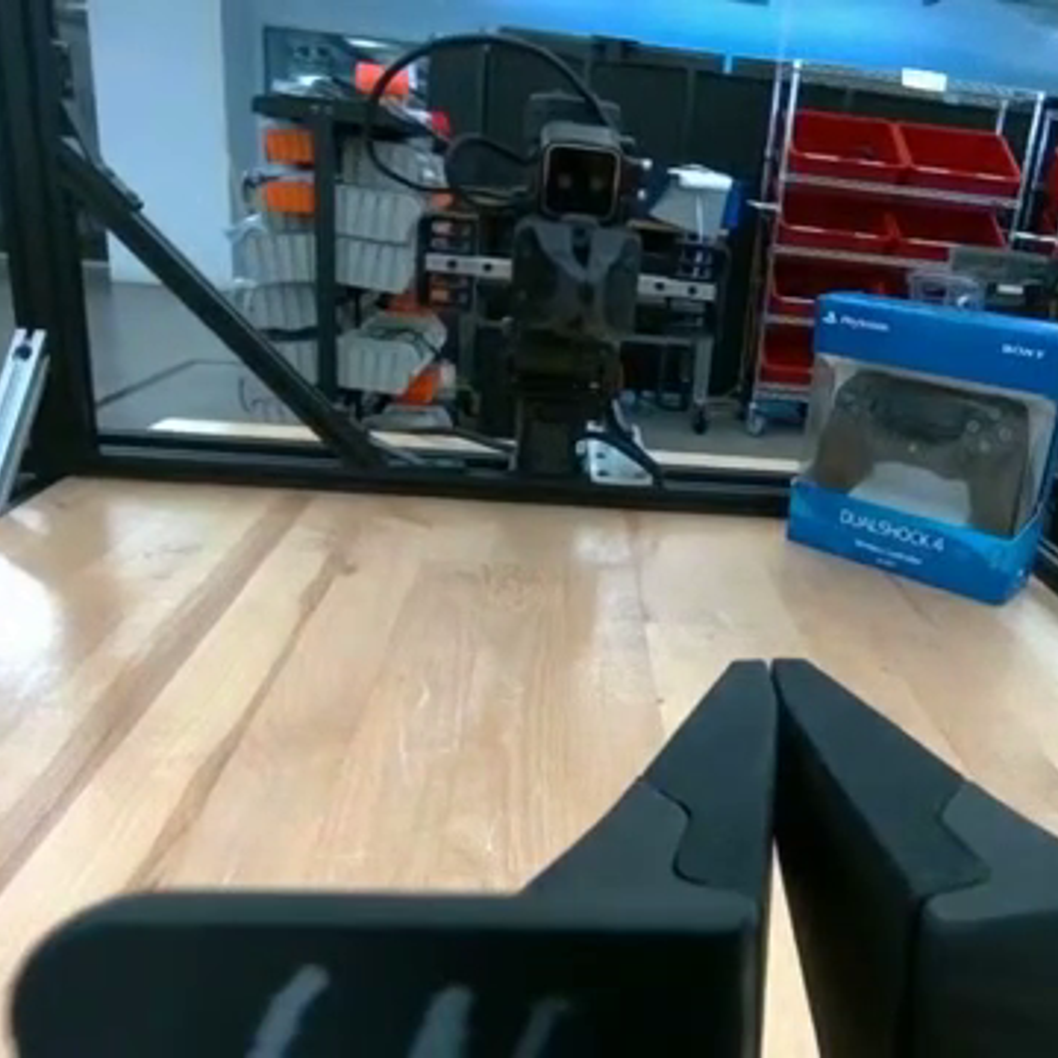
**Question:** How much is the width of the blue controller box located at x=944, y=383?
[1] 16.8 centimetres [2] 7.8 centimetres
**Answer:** 1

